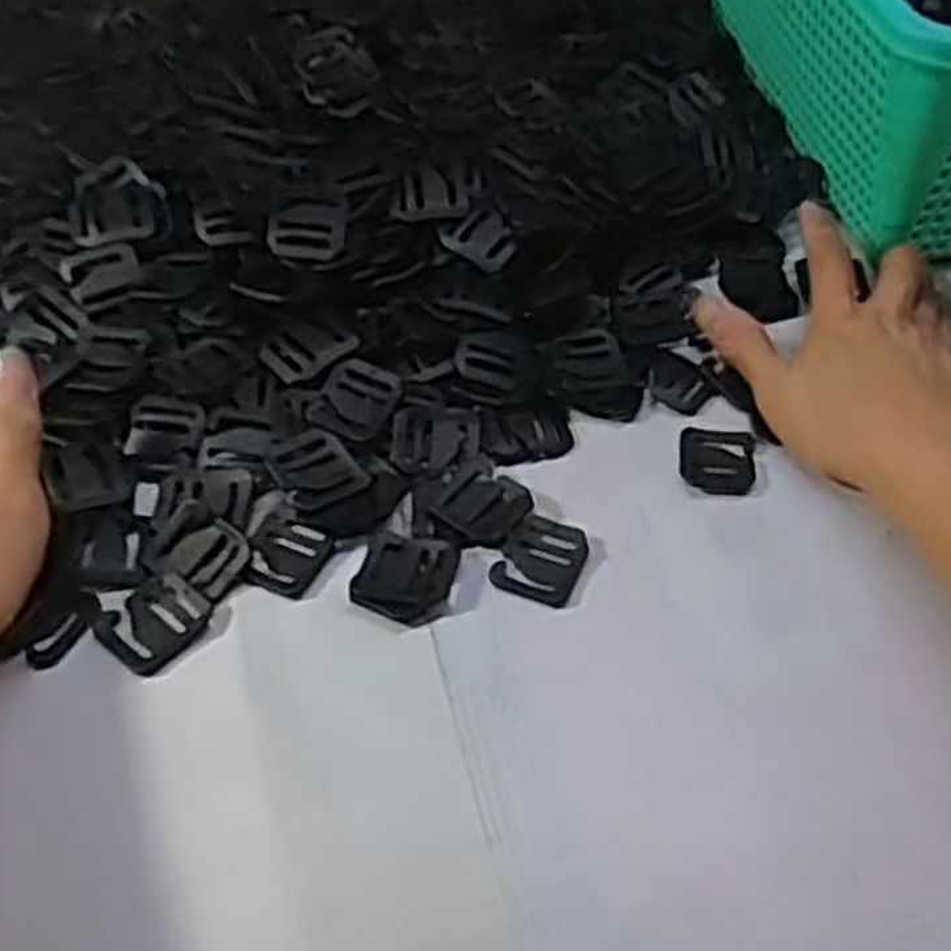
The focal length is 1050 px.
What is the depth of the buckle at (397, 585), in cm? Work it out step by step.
Opposite edges: (351, 577), (447, 605)
True size: about 3.6 cm
Size in pixels = sqrt((447 - 351)^2 + (605 - 577)^2) = 100 px
Distance = focal length * true size / size in pixels = 1050 * 3.6 / 100 = 37.8 cm
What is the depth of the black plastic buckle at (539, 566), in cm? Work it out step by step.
Opposite edges: (502, 545), (582, 576)
True size: about 3.2 cm
Size in pixels = sqrt((582 - 502)^2 + (576 - 545)^2) = 86 px
Distance = focal length * true size / size in pixels = 1050 * 3.2 / 86 = 39.1 cm
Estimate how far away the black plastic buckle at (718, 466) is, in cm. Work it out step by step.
Opposite edges: (679, 462), (755, 462)
True size: about 3.1 cm
Size in pixels = 755 - 679 = 76 px
Distance = focal length * true size / size in pixels = 1050 * 3.1 / 76 = 42.8 cm
